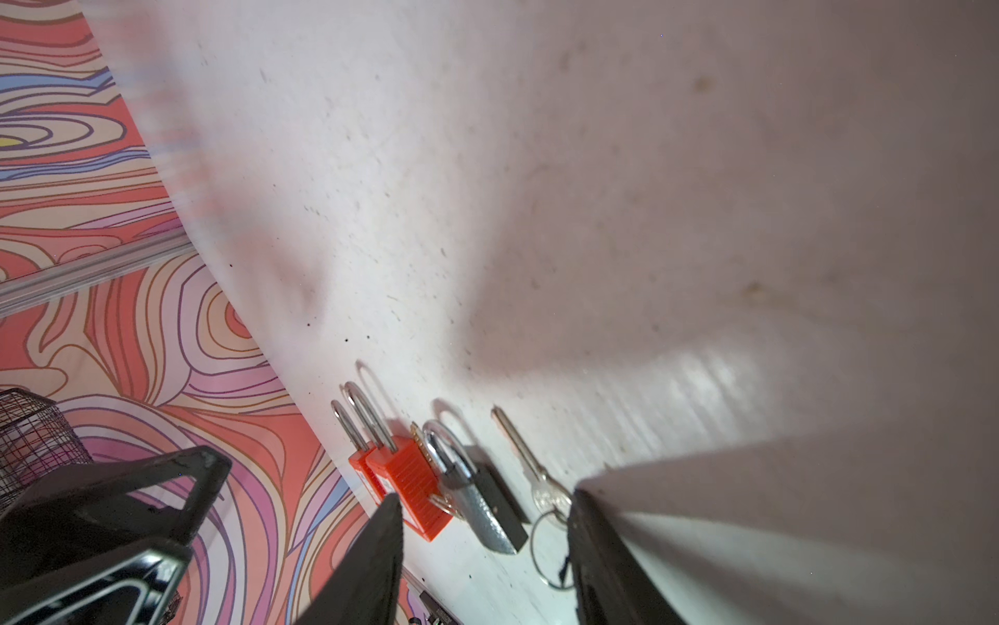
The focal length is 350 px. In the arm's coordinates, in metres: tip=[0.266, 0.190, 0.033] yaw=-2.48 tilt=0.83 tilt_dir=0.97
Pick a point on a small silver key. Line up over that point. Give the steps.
Small silver key: pixel (549, 496)
Going straight down, the gripper lands at: (525, 455)
Gap right in the image ≈ 0.010 m
Gap up in the image ≈ -0.009 m
Image right, in the arm's axes = (cos(yaw), sin(yaw)) = (cos(-2.48), sin(-2.48)) = (-0.789, -0.614)
Image up, in the arm's axes = (-sin(yaw), cos(yaw)) = (0.614, -0.789)
Move = gap right × image right + gap up × image up = 0.010 × (-0.789, -0.614) + (-0.009) × (0.614, -0.789) = (-0.013, 0.001) m
Goal = tip + move = (0.266, 0.190) + (-0.013, 0.001) = (0.253, 0.191) m
Length of the move = √((-0.013)² + 0.001²) = 0.013 m
Lined up to begin with (within 0.02 m)? 0.013 < 0.02, so yes
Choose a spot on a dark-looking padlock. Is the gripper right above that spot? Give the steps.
Dark-looking padlock: pixel (470, 489)
Going straight down, the gripper lands at: (525, 455)
Gap right in the image ≈ -0.014 m
Gap up in the image ≈ -0.025 m
Image right, in the arm's axes = (cos(yaw), sin(yaw)) = (cos(-2.48), sin(-2.48)) = (-0.789, -0.614)
Image up, in the arm's axes = (-sin(yaw), cos(yaw)) = (0.614, -0.789)
Move = gap right × image right + gap up × image up = -0.014 × (-0.789, -0.614) + (-0.025) × (0.614, -0.789) = (-0.004, 0.028) m
Goal = tip + move = (0.266, 0.190) + (-0.004, 0.028) = (0.262, 0.218) m
Length of the move = √((-0.004)² + 0.028²) = 0.028 m
Lined up (within 0.02 m)? 0.028 ≥ 0.02, so no
